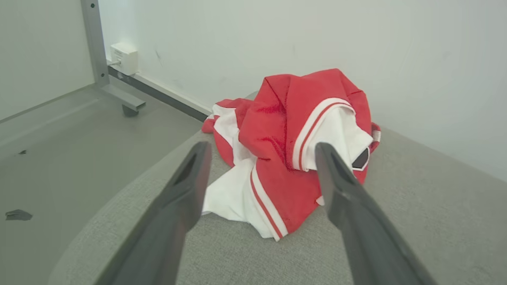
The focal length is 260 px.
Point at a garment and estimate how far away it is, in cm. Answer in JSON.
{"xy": [286, 121], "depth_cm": 31.2}
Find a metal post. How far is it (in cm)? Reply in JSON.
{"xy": [94, 35], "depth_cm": 73.7}
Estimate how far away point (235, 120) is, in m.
0.366
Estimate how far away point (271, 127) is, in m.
0.302
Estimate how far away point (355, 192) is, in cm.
7.6
